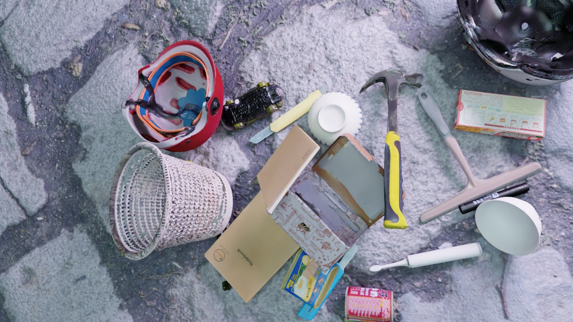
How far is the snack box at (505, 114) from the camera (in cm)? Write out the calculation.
Opposite edges: (456, 109), (545, 120)
Physical size ≈ 17.2 cm
Size in the image = √((545 - 456)² + (120 - 109)²) = 90 px
Focal length ≈ 410 px
Depth = focal length × physical size / size in the image = 410 × 17.2 / 90 = 78.4 cm
